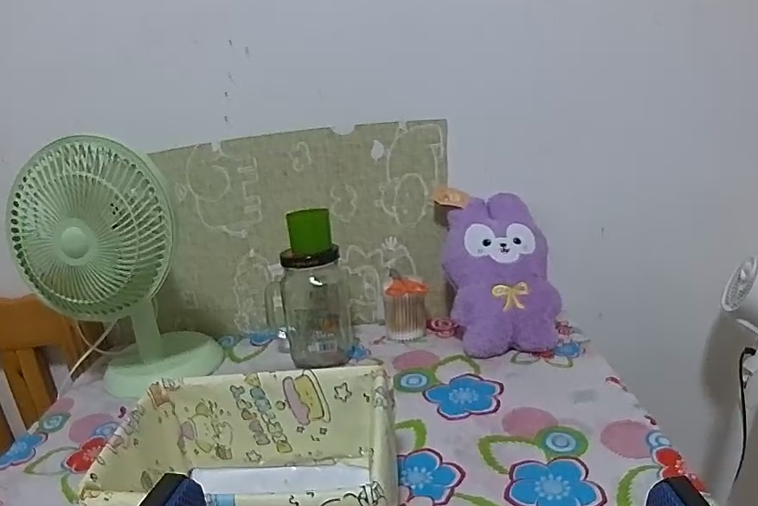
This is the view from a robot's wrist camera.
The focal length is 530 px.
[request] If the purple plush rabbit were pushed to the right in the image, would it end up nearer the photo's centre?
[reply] No
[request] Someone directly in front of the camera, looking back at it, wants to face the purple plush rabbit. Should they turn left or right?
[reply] Left
